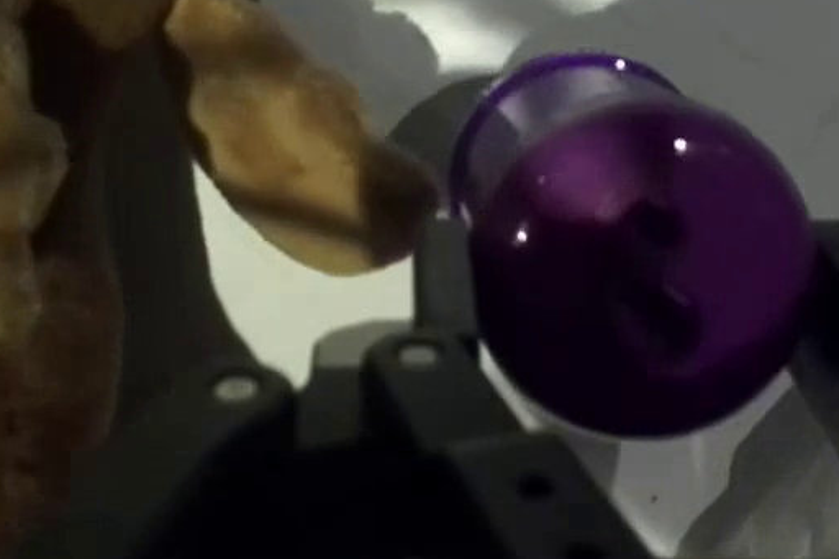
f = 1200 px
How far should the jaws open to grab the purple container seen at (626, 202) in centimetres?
approximately 4.2cm
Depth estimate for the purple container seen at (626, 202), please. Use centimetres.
approximately 14.7cm
